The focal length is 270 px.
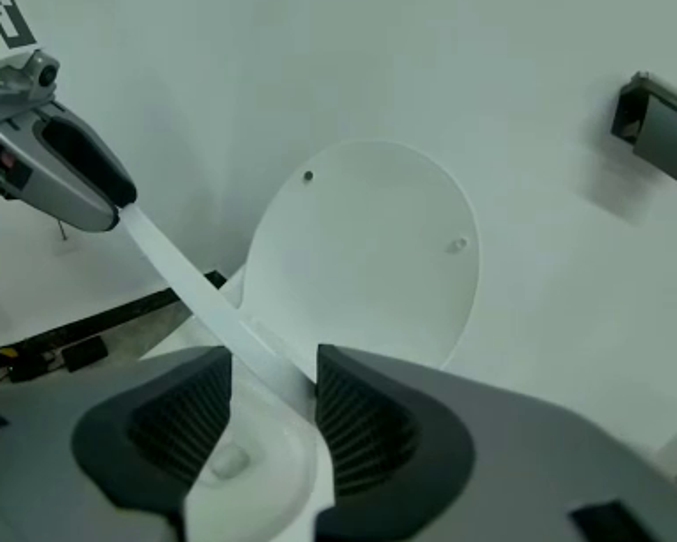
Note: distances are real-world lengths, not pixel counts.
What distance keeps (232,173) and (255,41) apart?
0.487m

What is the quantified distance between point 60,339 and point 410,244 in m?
1.044

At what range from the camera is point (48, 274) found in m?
0.487

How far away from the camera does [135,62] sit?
1.381ft

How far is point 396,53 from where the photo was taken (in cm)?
52.0

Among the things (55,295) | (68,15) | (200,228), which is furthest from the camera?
(200,228)

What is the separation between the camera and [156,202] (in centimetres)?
71.8

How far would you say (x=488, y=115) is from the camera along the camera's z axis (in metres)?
0.496

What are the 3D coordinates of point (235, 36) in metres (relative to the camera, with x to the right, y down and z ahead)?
(-0.305, -0.768, 0.618)

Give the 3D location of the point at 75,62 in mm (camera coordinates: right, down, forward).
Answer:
(-586, -462, 297)

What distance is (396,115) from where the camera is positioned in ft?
1.913

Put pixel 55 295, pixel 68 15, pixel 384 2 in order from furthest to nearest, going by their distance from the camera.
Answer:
pixel 55 295
pixel 384 2
pixel 68 15

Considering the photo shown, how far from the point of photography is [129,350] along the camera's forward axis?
2.443 ft

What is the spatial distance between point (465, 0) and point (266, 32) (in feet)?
1.977

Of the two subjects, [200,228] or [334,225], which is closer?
[334,225]

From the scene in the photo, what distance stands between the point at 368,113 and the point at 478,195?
1.082ft

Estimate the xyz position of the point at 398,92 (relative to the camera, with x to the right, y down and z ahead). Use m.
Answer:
(0.163, -0.418, 0.559)

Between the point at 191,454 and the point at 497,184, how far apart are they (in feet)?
2.169

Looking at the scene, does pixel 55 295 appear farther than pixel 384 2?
Yes

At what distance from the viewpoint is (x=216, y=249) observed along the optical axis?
106.7 cm

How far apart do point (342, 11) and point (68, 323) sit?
50.38 inches

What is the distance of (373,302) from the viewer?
42.1 cm
